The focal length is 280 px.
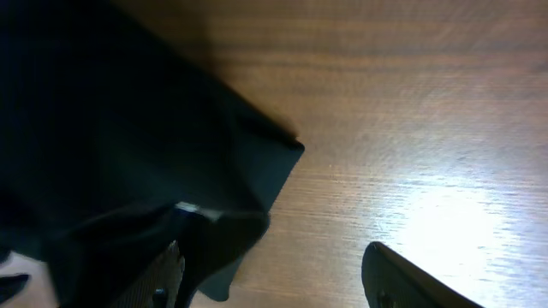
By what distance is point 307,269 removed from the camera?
221 millimetres

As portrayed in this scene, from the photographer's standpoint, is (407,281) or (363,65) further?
(363,65)

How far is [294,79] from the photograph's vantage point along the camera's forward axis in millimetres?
180

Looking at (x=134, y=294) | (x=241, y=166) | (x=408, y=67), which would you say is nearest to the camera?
(x=134, y=294)

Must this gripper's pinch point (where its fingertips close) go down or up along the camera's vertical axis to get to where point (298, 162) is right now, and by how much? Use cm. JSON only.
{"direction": "up", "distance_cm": 2.9}

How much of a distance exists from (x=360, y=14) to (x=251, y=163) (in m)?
0.12

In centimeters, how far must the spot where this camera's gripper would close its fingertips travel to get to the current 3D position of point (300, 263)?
13.8

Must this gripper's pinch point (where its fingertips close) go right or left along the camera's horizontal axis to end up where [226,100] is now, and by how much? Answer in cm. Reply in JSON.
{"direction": "left", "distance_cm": 3.0}

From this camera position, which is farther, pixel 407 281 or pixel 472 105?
pixel 472 105

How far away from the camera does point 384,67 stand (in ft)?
0.56

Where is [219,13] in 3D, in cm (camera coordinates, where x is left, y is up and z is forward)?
(3.3, 8.9, 17.5)

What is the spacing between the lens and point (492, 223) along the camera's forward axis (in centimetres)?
18.7

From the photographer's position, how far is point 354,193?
196 mm

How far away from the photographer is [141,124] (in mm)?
188

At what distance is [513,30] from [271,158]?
157 mm

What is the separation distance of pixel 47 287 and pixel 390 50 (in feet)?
1.21

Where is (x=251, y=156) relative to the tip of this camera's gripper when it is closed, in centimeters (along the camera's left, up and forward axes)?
(1.4, 3.2, 9.7)

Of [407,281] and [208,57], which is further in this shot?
[208,57]

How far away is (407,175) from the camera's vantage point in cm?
18.7

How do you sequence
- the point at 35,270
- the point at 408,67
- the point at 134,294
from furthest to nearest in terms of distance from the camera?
1. the point at 35,270
2. the point at 408,67
3. the point at 134,294

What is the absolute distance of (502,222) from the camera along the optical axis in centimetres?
18.6

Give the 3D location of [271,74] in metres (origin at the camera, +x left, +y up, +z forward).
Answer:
(0.000, 0.052, 0.181)

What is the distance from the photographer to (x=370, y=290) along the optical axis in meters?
0.09

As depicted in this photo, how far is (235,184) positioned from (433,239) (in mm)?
146

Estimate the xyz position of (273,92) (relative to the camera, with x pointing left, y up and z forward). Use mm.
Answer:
(-1, 40, 184)

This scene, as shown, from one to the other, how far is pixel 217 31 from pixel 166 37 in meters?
0.04

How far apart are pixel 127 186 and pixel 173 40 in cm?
10.8
